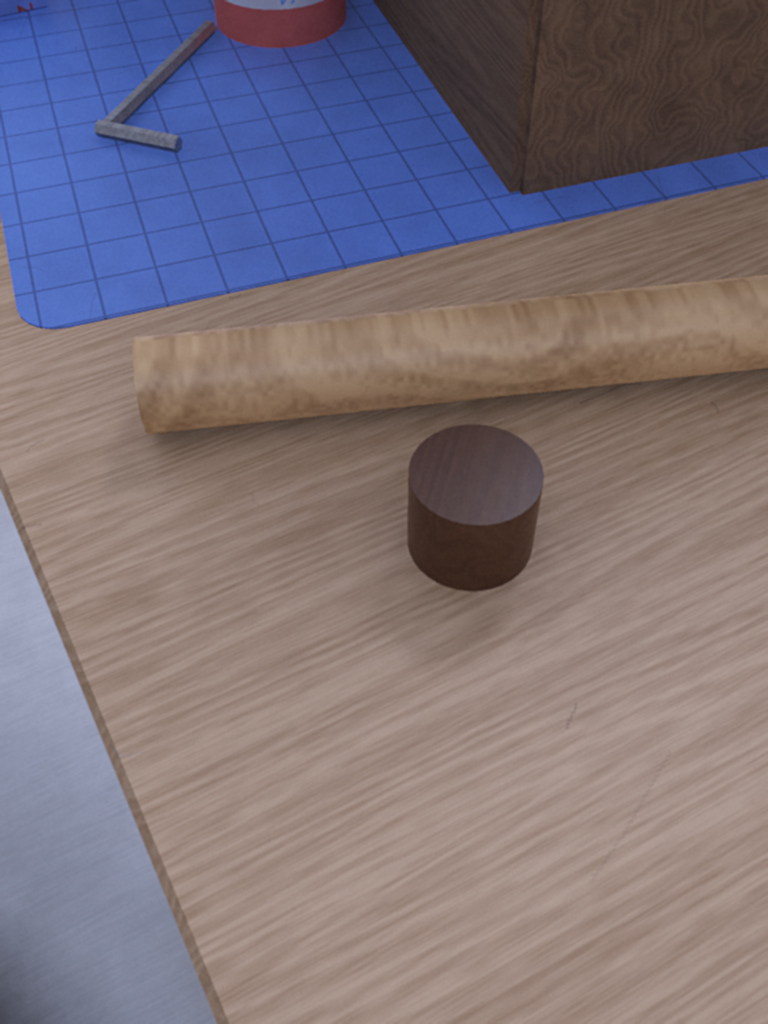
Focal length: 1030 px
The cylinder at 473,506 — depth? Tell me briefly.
Roughly 22.3cm from the viewpoint.
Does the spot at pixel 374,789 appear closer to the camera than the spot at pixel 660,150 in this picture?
yes
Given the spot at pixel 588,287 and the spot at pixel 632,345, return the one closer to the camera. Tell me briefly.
I'd say the spot at pixel 632,345.
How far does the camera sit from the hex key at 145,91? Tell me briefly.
It's roughly 37.7cm from the lens.
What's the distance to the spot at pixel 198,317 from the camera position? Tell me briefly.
Maybe 30.2cm.
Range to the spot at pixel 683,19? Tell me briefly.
It's about 31.0cm away.
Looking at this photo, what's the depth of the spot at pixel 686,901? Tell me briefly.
I'd say 19.3cm.
